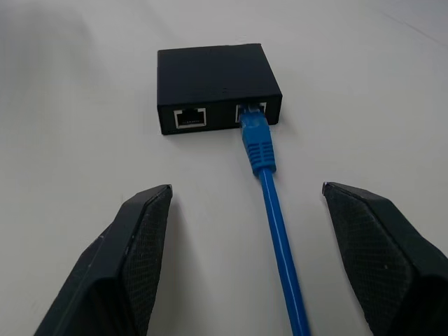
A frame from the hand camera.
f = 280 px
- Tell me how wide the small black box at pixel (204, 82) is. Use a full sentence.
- For the small black box at pixel (204, 82), the width is 5.9 cm.
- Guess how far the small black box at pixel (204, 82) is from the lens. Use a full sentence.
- The estimated depth of the small black box at pixel (204, 82) from the camera is 13.8 cm.
